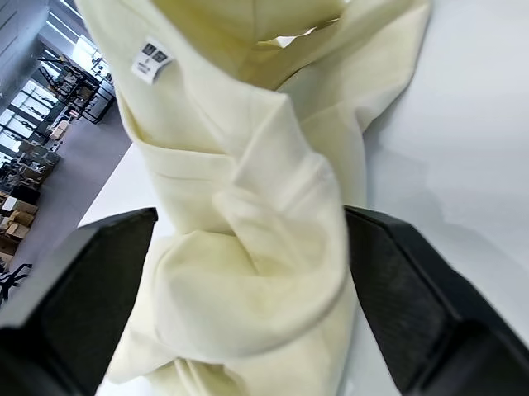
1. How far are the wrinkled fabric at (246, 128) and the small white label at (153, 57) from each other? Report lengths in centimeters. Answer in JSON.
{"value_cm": 4.7}
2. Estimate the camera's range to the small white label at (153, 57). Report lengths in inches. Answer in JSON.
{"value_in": 3.6}
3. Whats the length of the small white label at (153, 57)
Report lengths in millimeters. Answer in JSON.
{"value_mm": 15}
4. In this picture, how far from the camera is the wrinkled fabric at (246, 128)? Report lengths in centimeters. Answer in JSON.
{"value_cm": 8.1}
